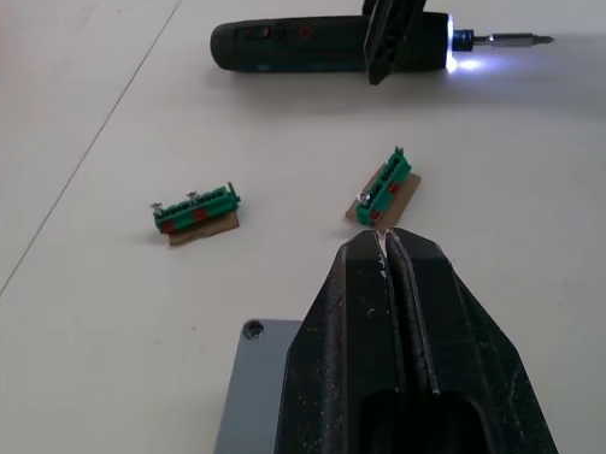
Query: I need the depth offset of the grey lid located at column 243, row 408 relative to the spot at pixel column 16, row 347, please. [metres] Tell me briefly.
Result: Looks like -0.107 m.
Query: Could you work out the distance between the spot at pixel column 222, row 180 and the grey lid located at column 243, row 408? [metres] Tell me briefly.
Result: About 0.175 m.
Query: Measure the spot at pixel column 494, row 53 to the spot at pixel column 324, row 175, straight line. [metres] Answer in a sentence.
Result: It comes to 0.157 m.
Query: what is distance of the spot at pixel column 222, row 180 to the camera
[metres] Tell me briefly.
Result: About 0.308 m from the camera.
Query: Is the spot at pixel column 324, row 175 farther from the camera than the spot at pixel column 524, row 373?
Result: yep
